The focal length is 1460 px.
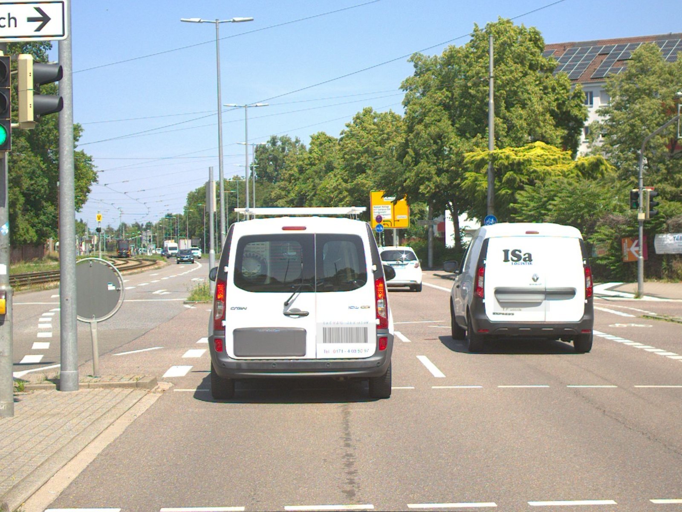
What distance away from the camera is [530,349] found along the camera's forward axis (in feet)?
67.3

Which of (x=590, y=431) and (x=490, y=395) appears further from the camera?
(x=490, y=395)

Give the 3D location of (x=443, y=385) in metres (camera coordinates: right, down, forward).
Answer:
(1.08, 1.36, 15.49)

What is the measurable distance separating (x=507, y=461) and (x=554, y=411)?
3.07 meters

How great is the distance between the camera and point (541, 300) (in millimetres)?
19129

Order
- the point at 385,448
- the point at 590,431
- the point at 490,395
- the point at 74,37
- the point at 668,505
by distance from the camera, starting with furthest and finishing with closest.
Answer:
the point at 490,395 → the point at 74,37 → the point at 590,431 → the point at 385,448 → the point at 668,505

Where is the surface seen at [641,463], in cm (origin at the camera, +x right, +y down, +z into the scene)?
(205, 141, 999)

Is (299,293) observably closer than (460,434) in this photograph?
No

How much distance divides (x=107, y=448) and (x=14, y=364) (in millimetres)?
8553

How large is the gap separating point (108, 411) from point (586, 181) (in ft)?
142

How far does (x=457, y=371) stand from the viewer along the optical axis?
56.0 feet

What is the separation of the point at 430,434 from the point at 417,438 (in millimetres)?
151

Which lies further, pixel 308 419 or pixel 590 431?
pixel 308 419

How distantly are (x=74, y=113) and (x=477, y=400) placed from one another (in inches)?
194

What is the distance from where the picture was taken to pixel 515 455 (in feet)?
34.2

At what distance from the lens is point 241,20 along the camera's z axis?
4668cm

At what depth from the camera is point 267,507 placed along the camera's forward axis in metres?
8.40

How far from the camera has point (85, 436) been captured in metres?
11.4

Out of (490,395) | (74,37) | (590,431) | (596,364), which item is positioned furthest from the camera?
(596,364)

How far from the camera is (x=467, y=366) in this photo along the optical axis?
17.7m

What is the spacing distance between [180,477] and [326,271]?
3957 millimetres

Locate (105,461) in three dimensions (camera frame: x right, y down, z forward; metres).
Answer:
(-1.64, 1.43, 10.21)

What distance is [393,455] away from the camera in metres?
10.5
